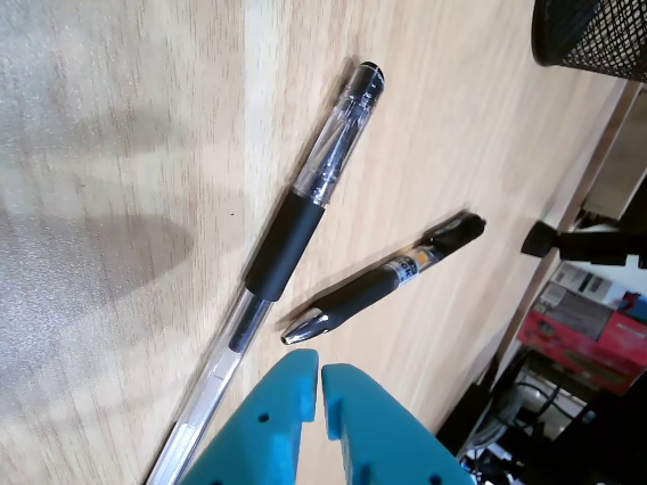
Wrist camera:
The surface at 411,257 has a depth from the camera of 216 mm.
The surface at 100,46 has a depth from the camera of 80 mm.
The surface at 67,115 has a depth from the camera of 80 mm.
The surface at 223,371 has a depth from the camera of 140 mm.
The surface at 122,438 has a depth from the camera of 125 mm.
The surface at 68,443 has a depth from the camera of 110 mm.
